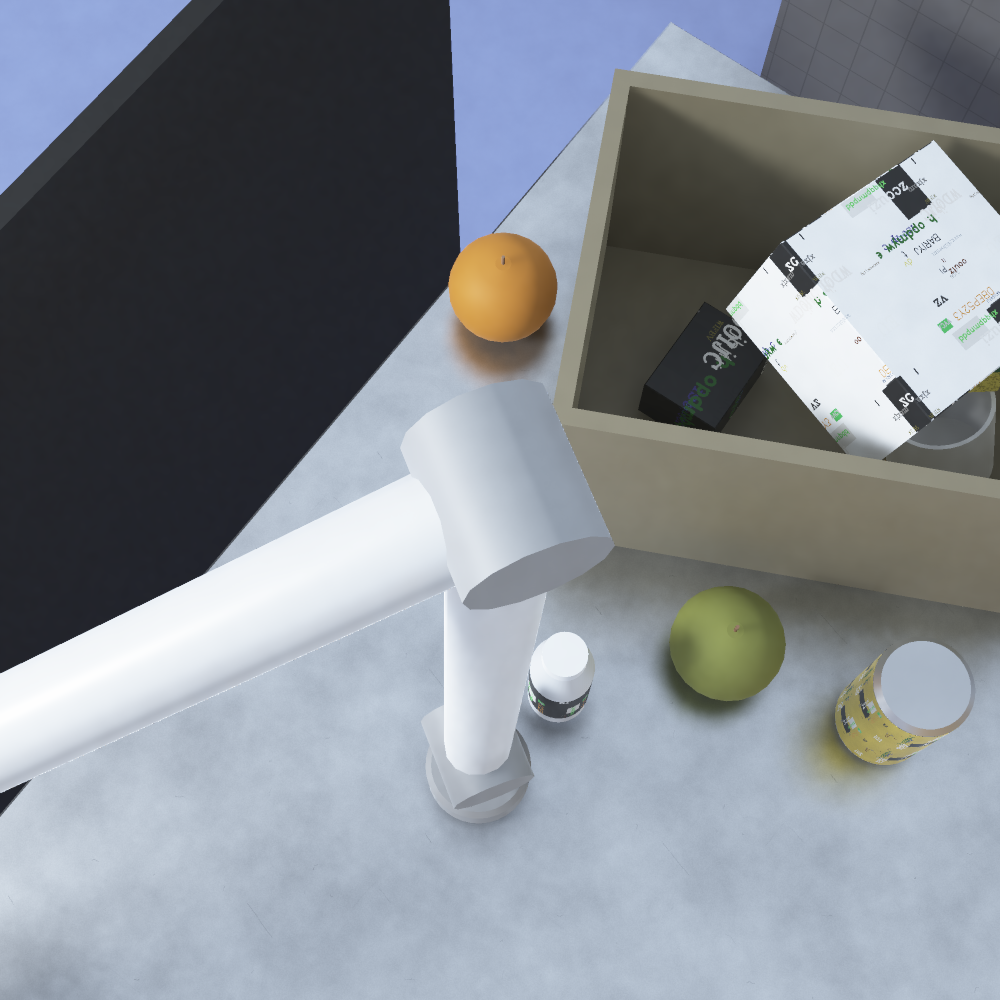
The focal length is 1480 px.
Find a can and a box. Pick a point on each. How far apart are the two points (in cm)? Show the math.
Can: at (905, 701), depth ≈ 95.0 cm
Box: at (884, 304), depth ≈ 90.9 cm
Gap across the image ≈ 25.1 cm
Depth gap = 95.0 - 90.9 = 4.1 cm
Straight-line distance = √(gap across the image² + depth gap²) = √(25.1² + 4.1²) = 25.4 cm
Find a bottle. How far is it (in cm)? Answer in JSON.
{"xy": [560, 677], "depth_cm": 95.8}
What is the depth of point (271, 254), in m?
1.490
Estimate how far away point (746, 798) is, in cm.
105.0
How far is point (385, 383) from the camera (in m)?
1.154
